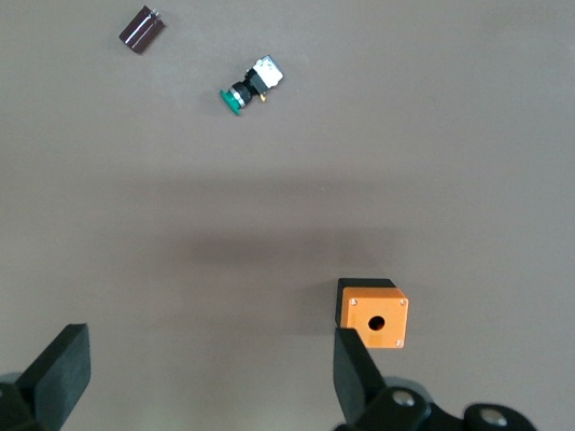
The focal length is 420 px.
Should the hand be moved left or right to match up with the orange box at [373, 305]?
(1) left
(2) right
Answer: 2
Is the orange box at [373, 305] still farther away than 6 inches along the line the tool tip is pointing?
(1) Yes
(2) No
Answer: 1
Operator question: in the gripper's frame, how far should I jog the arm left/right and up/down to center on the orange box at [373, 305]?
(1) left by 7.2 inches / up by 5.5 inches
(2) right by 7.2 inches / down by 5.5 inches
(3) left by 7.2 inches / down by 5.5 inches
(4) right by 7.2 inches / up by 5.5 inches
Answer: 2
